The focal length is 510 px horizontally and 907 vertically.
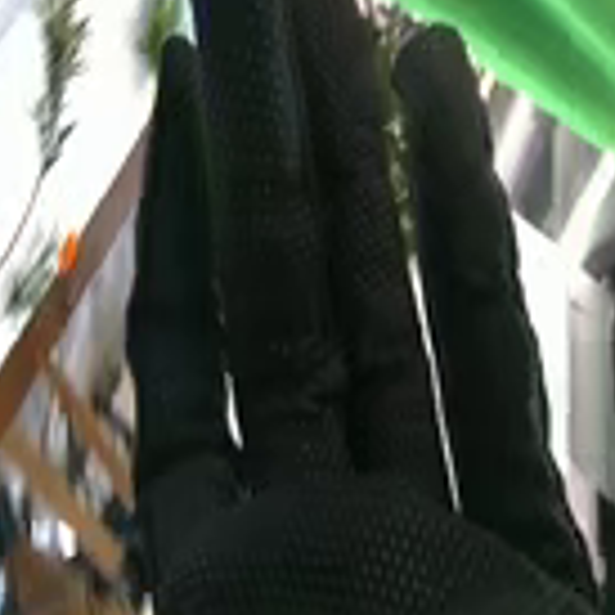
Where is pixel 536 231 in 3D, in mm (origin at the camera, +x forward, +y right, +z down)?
(3335, 1577, -295)

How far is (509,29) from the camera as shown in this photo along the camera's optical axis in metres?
1.34

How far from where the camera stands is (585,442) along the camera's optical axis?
3.17 m

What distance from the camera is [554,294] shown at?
3.27 m

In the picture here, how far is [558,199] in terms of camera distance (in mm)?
3280

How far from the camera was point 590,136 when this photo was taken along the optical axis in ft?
4.59

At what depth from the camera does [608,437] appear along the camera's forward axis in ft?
10.55

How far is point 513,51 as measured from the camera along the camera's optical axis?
4.462 ft

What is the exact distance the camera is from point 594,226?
10.588ft

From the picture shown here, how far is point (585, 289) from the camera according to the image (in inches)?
131.79

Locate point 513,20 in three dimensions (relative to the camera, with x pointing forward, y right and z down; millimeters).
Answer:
(1324, 569, -445)
